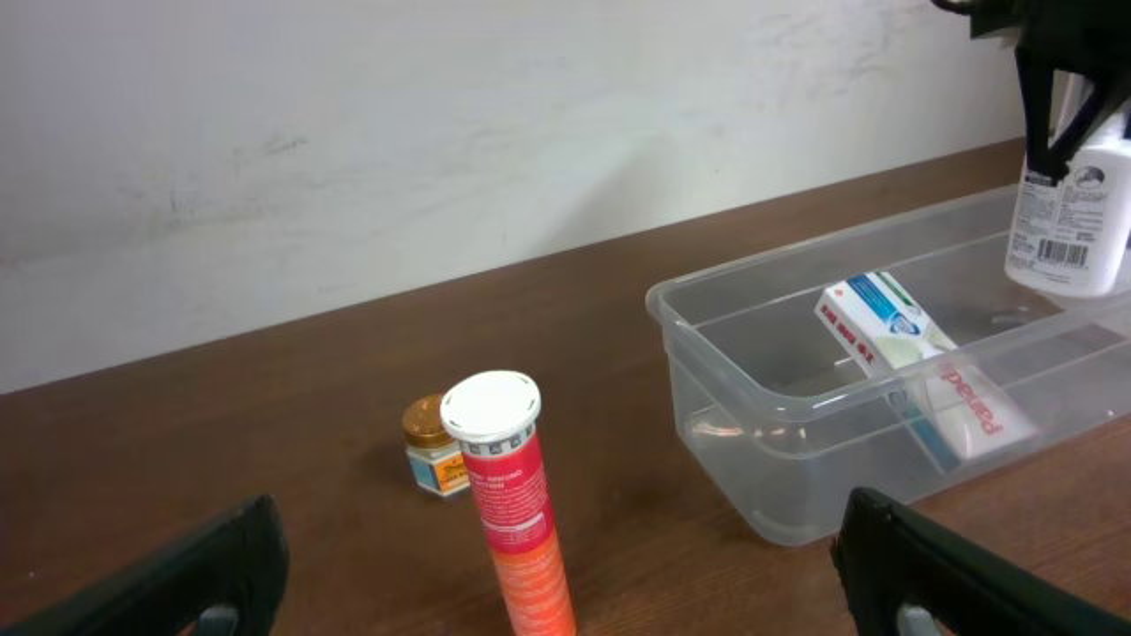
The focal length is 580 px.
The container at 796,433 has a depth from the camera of 24.4 cm.
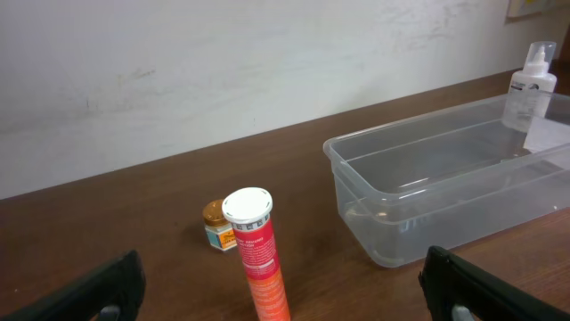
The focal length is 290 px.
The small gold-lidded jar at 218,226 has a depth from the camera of 33.1 cm.
